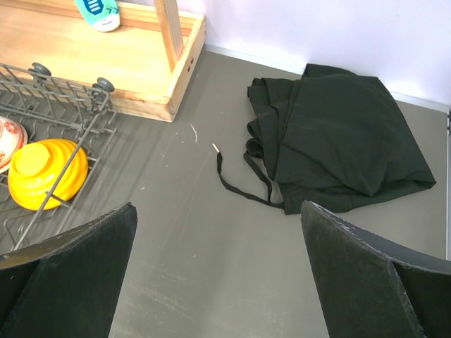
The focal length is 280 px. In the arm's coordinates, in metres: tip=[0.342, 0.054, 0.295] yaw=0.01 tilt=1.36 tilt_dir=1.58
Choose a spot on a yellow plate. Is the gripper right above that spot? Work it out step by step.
Yellow plate: at (38, 163)
Where the gripper would land: (218, 276)
Offset right in the picture ≈ -0.269 m
Offset up in the picture ≈ 0.148 m
Picture right, in the arm's axes = (cos(yaw), sin(yaw)) = (cos(0.01), sin(0.01)) = (1.000, 0.010)
Picture up, in the arm's axes = (-sin(yaw), cos(yaw)) = (-0.010, 1.000)
Move = offset right × picture right + offset up × picture up = -0.269 × (1.000, 0.010) + 0.148 × (-0.010, 1.000) = (-0.270, 0.145) m
Target = tip + move = (0.342, 0.054) + (-0.270, 0.145) = (0.072, 0.199) m
Distance to move = √((-0.270)² + 0.145²) = 0.306 m
Lined up (within 0.02 m)? 0.306 ≥ 0.02, so no
